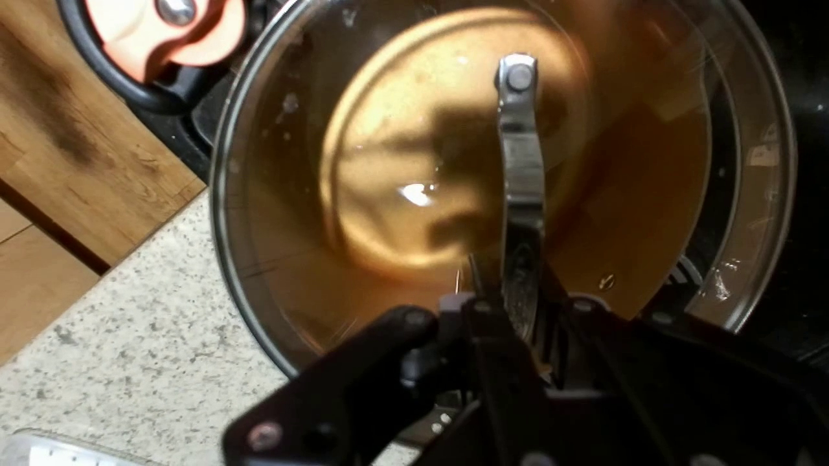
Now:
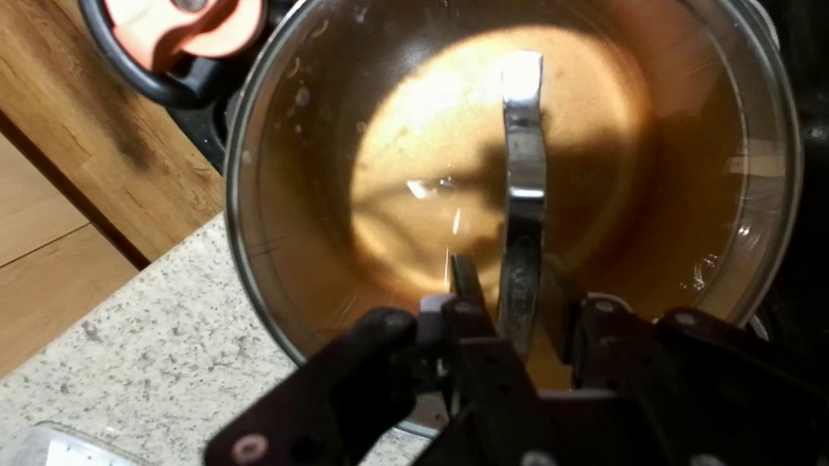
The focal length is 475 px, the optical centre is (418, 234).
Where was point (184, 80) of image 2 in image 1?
[171, 88]
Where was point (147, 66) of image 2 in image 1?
[139, 78]
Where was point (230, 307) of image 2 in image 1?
[207, 298]
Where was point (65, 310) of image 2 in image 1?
[16, 318]
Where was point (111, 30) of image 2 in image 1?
[100, 46]
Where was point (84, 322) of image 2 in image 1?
[56, 326]
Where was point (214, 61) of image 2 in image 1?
[199, 69]
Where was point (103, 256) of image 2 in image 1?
[51, 258]
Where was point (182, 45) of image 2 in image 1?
[171, 56]
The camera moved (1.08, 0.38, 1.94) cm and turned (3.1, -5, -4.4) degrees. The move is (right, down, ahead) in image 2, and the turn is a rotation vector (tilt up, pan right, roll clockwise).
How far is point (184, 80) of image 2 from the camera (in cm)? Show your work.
Match in image 1: (171, 88)
Lens distortion: small
Corrected for the turn = (171, 88) rotated by (-3.1, 5, 4.4) degrees = (235, 105)
Shift in x = 235 - 184 = 51 px
Pixels from centre = 235 - 418 = -183 px
Depth = (focal length * move right - pixels from centre * move ahead) / shift = (475 * 1.08 - (-183) * 1.94) / 51 = (513 - (-355.02)) / 51 = 868.02 / 51 = 17.0 cm
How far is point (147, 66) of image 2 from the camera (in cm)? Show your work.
Match in image 1: (139, 78)
Lens distortion: small
Corrected for the turn = (139, 78) rotated by (-3.1, 5, 4.4) degrees = (207, 94)
Shift in x = 207 - 147 = 60 px
Pixels from centre = 207 - 418 = -211 px
Depth = (focal length * move right - pixels from centre * move ahead) / shift = (475 * 1.08 - (-211) * 1.94) / 60 = (513 - (-409.34)) / 60 = 922.34 / 60 = 15.4 cm
